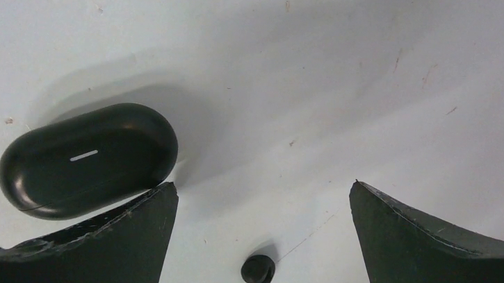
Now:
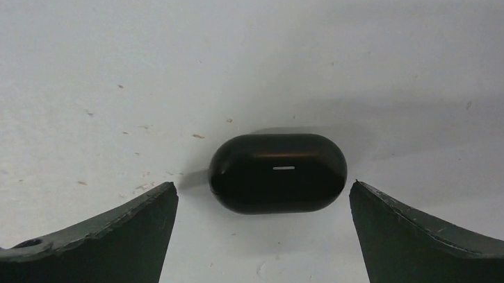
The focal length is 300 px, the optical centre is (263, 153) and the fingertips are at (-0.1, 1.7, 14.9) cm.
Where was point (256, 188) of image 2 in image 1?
[68, 186]
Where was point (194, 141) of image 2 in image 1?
out of view
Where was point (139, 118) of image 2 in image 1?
out of view
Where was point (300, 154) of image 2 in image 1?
[99, 134]
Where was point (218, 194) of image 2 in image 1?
[28, 210]
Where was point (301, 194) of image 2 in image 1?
[126, 173]
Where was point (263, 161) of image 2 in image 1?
[58, 155]
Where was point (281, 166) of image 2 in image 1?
[81, 154]
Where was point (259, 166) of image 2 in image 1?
[57, 162]
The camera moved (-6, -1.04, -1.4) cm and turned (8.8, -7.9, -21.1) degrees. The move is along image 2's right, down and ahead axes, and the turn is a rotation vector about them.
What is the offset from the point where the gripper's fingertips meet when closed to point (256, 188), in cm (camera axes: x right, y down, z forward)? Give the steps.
Same point in image 1: (68, 186)
Lens distortion: small
With the camera's turn undone = (68, 186) rotated by (-8.8, 7.9, 21.1) degrees = (113, 167)
Parallax in x = 113 − 256 = -143 px
Pixels from centre = 113 − 263 = -150 px
Depth = (focal length × move right − pixels from centre × move ahead) ÷ parallax = (300 × (-6) − (-150) × (-1.4)) ÷ (-143) = (-1800 − 210) ÷ (-143) = -2010 ÷ (-143) = 14.1 cm
Right of the camera = (x − centre x) × depth ÷ focal length = (256 − 263) × 14.1 ÷ 300 = -0.3 cm
Down from the camera = (y − centre y) × depth ÷ focal length = (188 − 153) × 14.1 ÷ 300 = 1.6 cm
From the fingertips = (right, down, depth) − fingertips = (-0.3, 1.6, 14.1) − (-0.1, 1.7, 14.9) = (-0.2, -0.1, -0.8) cm
If I closed now, would that point be between the fingertips? yes
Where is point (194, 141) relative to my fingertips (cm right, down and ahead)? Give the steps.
Same point in image 1: out of view, so can't triangulate
Estimated depth ≈ 15.0 cm
Right of the camera = (x − centre x) × depth ÷ focal length = (194 − 263) × 15.0 ÷ 300 = -3.5 cm
Down from the camera = (y − centre y) × depth ÷ focal length = (141 − 153) × 15.0 ÷ 300 = -0.6 cm
From the fingertips = (right, down, depth) − fingertips = (-3.5, -0.6, 15.0) − (-0.1, 1.7, 14.9) = (-3.4, -2.3, 0.1) cm
If I closed now, would that point be between the fingertips? no
